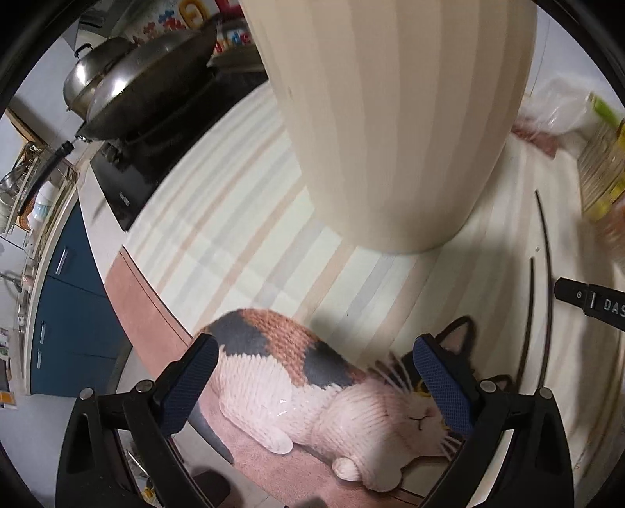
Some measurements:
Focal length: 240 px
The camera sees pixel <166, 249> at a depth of 24.9 cm.
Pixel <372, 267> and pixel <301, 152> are 10.5 cm apart.
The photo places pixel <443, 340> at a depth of 15.7 cm.
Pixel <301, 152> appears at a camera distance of 13.3 cm.
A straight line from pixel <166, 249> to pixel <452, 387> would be 29.7 cm long.
